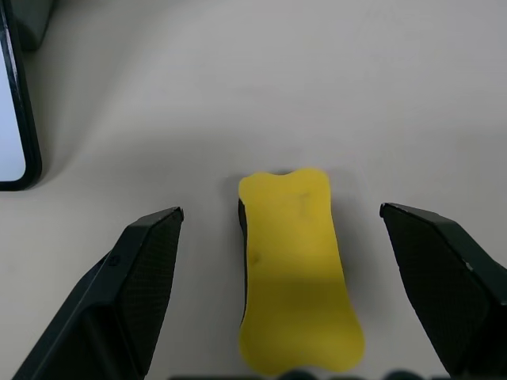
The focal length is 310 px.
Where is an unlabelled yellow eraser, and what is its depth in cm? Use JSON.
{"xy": [297, 270], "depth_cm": 11.0}
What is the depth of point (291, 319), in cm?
10.2
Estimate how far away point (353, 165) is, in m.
0.147
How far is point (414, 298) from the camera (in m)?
0.085
